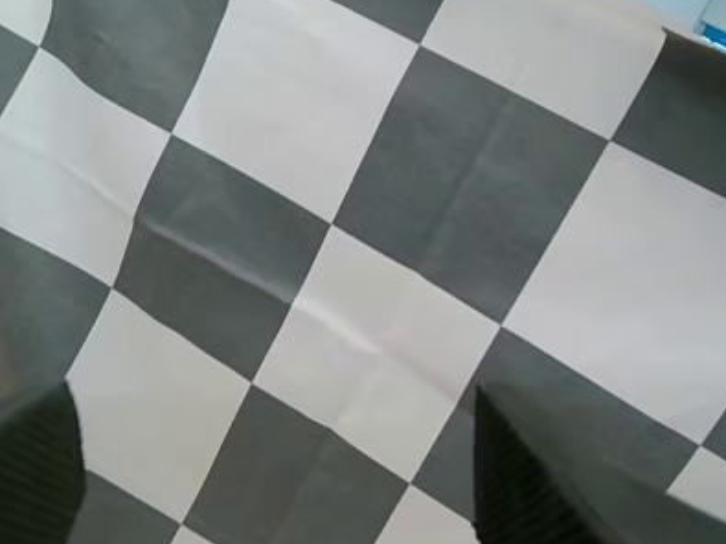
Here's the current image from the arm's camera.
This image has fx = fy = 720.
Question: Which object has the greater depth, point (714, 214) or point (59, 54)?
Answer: point (59, 54)

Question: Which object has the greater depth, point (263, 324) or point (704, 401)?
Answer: point (263, 324)

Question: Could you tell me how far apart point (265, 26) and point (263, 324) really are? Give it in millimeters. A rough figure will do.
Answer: 246 millimeters

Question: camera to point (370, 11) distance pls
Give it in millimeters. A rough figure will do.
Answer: 533 millimeters

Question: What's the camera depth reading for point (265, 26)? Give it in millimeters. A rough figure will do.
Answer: 556 millimeters

